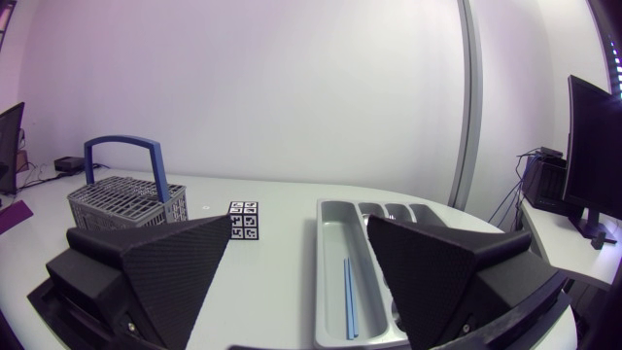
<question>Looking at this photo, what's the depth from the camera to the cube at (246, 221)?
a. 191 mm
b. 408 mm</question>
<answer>b. 408 mm</answer>
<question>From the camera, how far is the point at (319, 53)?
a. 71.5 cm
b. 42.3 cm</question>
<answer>a. 71.5 cm</answer>
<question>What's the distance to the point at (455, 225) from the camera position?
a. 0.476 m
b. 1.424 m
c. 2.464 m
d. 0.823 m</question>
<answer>a. 0.476 m</answer>
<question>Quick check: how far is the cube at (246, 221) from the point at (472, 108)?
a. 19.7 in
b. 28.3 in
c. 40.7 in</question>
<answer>b. 28.3 in</answer>
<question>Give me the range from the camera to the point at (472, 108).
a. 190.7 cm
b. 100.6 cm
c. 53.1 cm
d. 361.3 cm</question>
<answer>c. 53.1 cm</answer>
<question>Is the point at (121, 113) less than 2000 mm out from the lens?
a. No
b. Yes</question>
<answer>b. Yes</answer>
